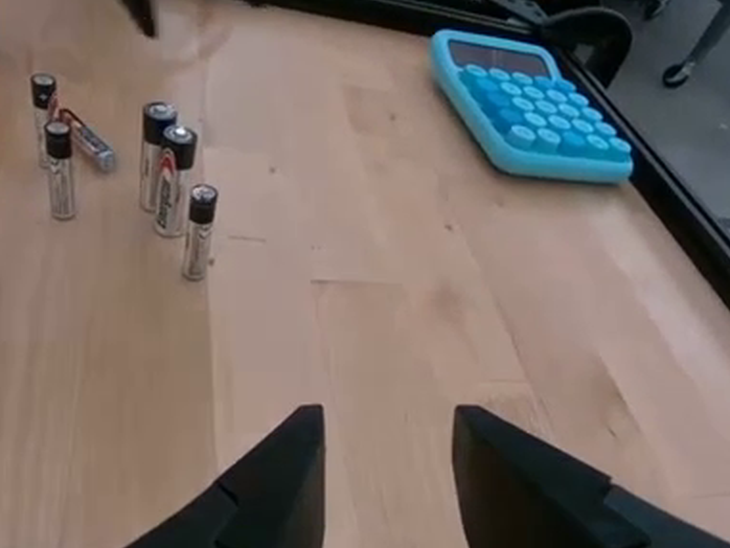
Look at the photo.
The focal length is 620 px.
1. Considering only the calculator and the small dark cylindrical battery @ (177,163), is the calculator in the background or the foreground?
The background
2. If the calculator were pushed sideways until it fit snugly against the small dark cylindrical battery @ (177,163), which way would it travel in the photo, left or right?
Left
3. In a left-to-right scan of the image, is the calculator met after or before the midpoint?
After
4. If this photo were converted to a disparity image with closer points shown lighter, which would be lighter, the calculator or the small dark cylindrical battery @ (177,163)?
The small dark cylindrical battery
